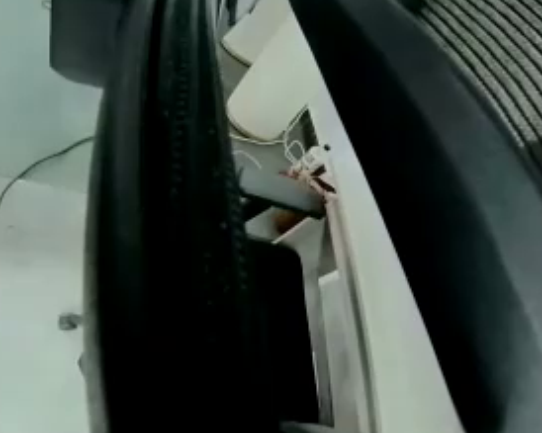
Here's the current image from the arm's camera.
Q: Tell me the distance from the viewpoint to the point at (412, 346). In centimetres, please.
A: roughly 62.4 cm
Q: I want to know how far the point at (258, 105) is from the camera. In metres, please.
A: roughly 1.261 m
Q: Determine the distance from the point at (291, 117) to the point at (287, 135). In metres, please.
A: roughly 0.204 m
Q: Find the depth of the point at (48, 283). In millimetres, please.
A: roughly 814 mm
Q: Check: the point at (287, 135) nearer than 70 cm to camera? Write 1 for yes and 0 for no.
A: 0
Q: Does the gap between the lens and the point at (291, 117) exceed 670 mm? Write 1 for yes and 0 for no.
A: 1
